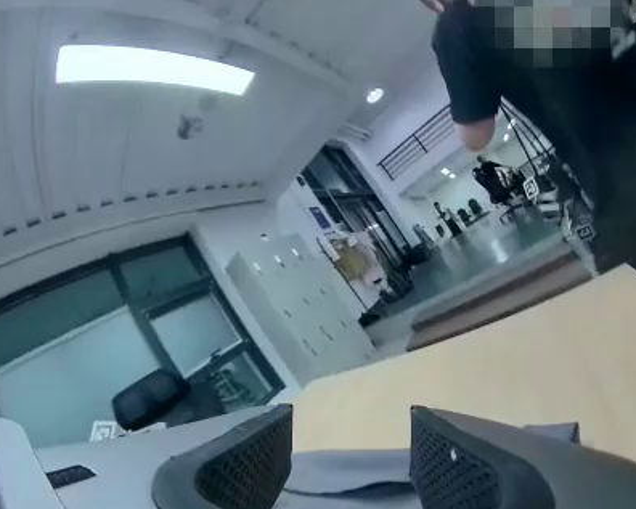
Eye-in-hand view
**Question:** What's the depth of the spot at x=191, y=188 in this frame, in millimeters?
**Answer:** About 2710 millimeters.

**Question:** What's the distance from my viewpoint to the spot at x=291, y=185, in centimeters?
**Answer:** About 421.5 centimeters from the camera.

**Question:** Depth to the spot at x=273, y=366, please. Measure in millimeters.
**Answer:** The depth is 2515 millimeters.

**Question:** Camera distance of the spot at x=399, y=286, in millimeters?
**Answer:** Close to 3744 millimeters.

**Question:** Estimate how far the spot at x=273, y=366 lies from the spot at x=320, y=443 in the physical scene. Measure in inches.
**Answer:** 90.4 inches or so.

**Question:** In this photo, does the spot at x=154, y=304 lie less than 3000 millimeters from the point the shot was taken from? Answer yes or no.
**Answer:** Yes

